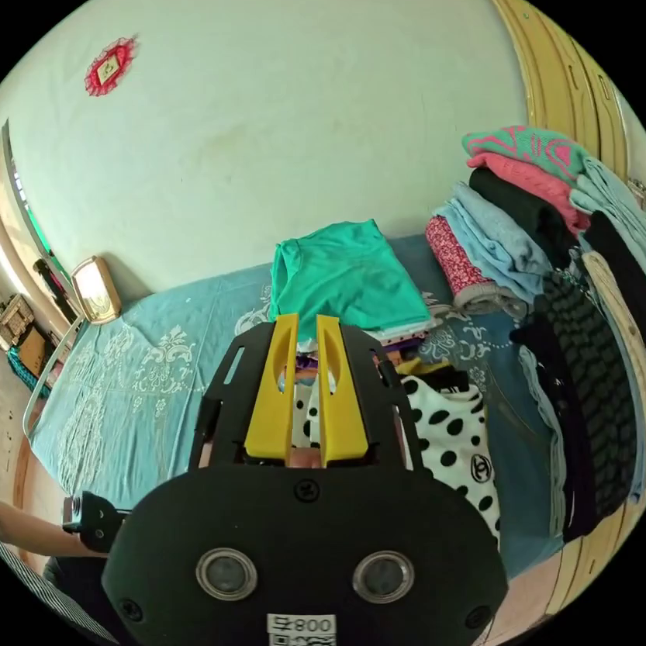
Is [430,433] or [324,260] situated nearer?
[430,433]

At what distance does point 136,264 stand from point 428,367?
1225mm

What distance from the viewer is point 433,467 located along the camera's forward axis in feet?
0.69

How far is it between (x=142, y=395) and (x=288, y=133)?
3.040ft

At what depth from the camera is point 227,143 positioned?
519 mm

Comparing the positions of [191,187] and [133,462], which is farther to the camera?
[191,187]

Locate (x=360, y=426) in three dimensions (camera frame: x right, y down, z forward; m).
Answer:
(0.013, 0.034, 0.066)

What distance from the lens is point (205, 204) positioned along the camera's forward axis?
655 mm

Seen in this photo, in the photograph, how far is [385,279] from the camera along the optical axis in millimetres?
439

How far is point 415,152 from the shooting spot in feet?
1.87

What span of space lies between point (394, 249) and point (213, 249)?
2.301 ft

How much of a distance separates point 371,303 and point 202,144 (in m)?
0.75

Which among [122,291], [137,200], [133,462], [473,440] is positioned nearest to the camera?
[473,440]

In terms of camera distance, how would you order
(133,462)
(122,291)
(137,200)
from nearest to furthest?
(133,462) → (137,200) → (122,291)

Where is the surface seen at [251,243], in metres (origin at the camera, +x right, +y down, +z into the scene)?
(-0.276, -0.313, 0.784)

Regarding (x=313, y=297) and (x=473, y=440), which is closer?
(x=473, y=440)

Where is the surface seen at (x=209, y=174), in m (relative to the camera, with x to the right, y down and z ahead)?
(-0.387, -0.516, 0.584)

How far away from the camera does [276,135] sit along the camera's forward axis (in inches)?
20.62

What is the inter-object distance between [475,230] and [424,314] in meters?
0.29

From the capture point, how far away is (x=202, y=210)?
0.67 metres

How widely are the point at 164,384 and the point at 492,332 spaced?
884 mm

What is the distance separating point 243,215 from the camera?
705mm

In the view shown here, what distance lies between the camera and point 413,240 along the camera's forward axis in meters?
0.75
